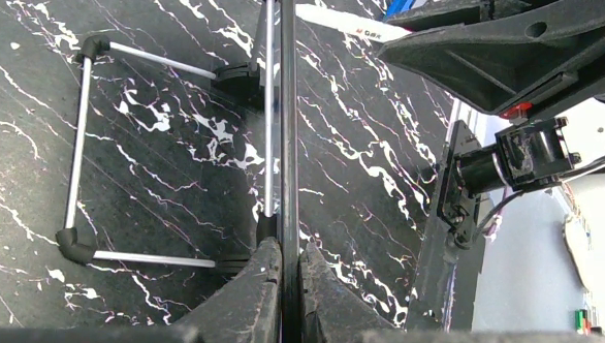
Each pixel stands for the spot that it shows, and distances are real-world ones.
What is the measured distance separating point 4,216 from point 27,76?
91 mm

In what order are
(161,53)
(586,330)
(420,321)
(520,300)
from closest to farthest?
(161,53) → (420,321) → (520,300) → (586,330)

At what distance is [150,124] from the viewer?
0.33 metres

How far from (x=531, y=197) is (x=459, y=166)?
0.29 metres

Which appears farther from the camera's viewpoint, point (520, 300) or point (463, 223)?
point (520, 300)

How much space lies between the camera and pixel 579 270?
879mm

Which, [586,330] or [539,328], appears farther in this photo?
[586,330]

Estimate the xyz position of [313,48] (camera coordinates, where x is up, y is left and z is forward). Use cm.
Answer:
(13.5, -1.2, 49.9)

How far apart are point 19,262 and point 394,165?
406 mm

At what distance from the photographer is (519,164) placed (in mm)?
553

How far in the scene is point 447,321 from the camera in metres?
0.52

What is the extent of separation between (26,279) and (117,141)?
0.348 feet

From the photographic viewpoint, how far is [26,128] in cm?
26.7

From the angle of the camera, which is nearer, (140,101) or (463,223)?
(140,101)

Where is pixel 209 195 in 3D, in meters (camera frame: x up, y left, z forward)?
(-0.019, 0.072, 0.342)

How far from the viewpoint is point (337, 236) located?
1.411 ft

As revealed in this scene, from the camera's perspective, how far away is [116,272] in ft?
0.91

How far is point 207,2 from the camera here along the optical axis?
0.41 metres

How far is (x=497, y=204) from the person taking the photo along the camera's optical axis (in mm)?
695

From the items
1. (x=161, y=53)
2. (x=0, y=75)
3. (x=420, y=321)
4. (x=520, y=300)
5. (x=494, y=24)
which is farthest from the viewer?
(x=520, y=300)

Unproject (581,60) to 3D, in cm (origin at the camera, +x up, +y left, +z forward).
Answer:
(5.4, -13.6, 22.0)

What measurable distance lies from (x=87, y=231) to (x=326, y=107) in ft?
0.93

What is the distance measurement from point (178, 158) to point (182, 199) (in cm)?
3.2
